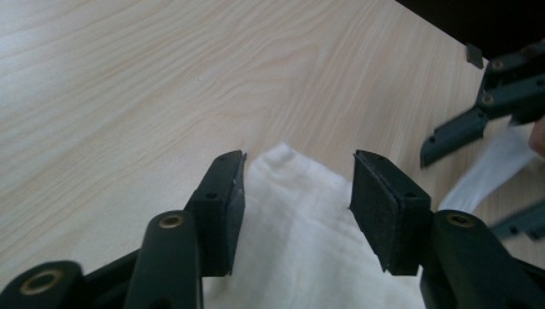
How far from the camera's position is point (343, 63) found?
239 mm

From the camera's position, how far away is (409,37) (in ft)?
1.011

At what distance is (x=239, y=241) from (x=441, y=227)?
9.1cm

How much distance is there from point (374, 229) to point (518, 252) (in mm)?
175

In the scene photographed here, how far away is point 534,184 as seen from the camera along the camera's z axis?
0.236m

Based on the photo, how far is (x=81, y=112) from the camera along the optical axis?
0.462 ft

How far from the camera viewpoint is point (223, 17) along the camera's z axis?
219 mm

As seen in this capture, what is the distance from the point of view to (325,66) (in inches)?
9.01

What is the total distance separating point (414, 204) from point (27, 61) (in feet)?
0.628

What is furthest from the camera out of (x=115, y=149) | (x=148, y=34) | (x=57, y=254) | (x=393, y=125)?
(x=393, y=125)

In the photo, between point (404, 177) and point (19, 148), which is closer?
point (404, 177)

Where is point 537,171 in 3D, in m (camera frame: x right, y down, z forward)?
(0.237, 0.015, 0.247)

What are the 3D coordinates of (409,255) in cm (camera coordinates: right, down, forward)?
(3.6, 2.6, 7.3)

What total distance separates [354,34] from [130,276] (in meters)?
0.279

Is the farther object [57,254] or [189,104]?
[189,104]

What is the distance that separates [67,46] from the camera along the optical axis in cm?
15.8

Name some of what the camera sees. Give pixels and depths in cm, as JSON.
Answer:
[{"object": "cloth", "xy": [289, 218], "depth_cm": 14.6}]

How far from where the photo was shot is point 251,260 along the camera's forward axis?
0.130 meters
